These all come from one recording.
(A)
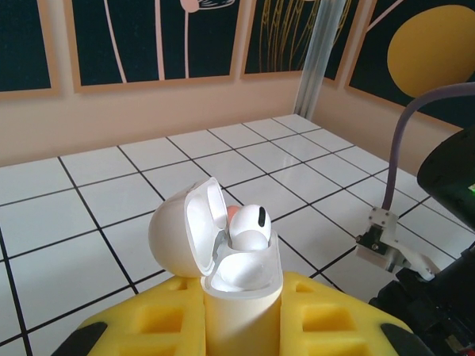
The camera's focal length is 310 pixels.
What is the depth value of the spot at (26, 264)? 0.336 m
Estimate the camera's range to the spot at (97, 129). 0.547 m
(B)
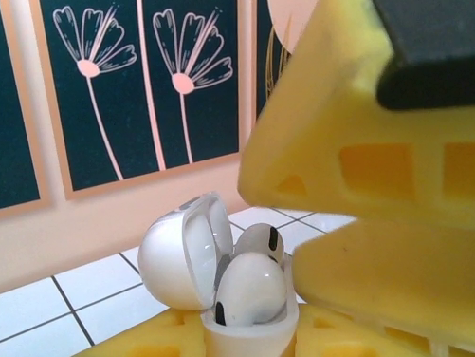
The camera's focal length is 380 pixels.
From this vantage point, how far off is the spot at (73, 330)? 0.424 m
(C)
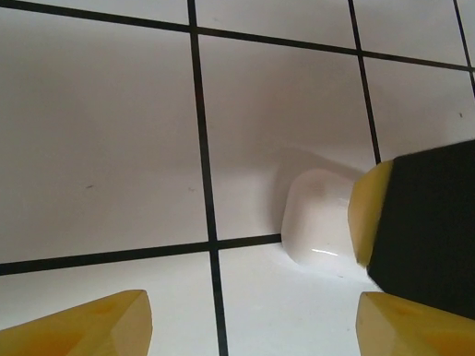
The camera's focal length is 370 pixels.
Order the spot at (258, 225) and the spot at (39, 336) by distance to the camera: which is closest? the spot at (39, 336)
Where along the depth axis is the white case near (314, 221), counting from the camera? 0.157 m
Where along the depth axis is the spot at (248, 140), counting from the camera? 0.171 m
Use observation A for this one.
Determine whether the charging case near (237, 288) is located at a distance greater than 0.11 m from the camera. no
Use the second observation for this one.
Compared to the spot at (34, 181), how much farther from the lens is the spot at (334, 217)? 0.200 m
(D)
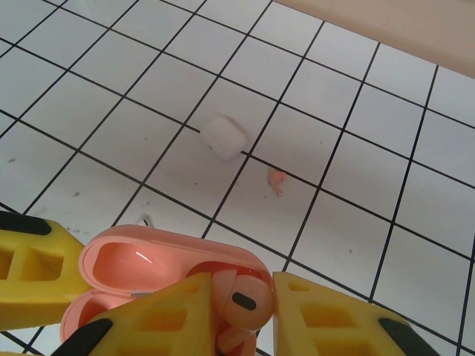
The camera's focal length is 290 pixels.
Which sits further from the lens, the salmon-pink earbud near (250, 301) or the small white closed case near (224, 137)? the small white closed case
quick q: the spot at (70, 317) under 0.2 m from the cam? yes
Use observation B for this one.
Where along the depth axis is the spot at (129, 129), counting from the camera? 0.564 m
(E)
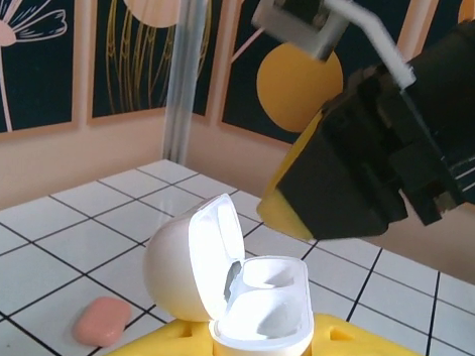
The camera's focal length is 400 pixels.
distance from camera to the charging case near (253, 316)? 0.084 m
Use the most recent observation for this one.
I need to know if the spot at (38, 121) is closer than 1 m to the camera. yes
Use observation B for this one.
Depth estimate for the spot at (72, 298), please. 0.480 m
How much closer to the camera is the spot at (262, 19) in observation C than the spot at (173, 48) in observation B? 0.390 m
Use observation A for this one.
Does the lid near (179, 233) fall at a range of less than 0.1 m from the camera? yes
